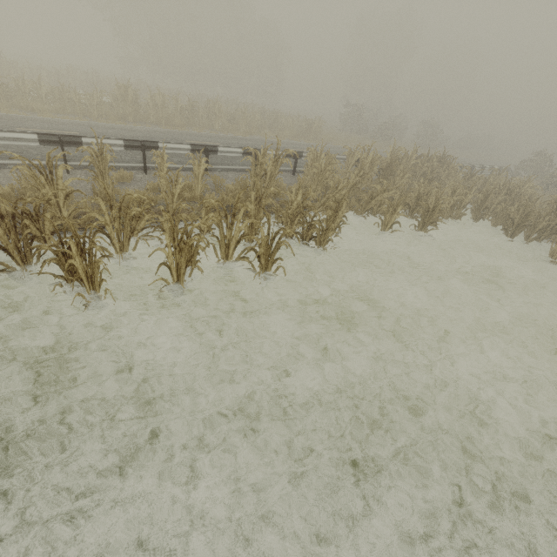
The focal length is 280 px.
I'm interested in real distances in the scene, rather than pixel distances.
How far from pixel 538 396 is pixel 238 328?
18.2 feet

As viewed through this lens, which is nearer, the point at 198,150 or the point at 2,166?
the point at 2,166

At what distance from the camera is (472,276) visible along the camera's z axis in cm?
873

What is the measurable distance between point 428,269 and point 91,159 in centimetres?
937

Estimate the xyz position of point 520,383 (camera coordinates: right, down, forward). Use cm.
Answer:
(454, 197, 522)

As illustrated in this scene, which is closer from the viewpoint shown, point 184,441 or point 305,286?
point 184,441

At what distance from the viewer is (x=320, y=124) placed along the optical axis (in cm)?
2452

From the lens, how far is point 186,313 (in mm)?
5184

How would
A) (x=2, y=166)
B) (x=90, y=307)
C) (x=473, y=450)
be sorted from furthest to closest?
(x=2, y=166)
(x=90, y=307)
(x=473, y=450)

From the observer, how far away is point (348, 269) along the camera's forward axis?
25.3 ft

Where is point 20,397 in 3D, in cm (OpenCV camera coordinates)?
(-321, 148, 347)

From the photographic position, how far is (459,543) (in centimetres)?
303

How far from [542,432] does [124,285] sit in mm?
7650

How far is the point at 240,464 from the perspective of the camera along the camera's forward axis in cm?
329

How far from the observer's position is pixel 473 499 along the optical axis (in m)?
3.41

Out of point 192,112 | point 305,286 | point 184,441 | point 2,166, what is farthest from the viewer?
point 192,112

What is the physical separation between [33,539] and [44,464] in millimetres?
652

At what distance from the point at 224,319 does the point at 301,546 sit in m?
3.34

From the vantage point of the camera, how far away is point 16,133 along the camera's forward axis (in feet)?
22.8
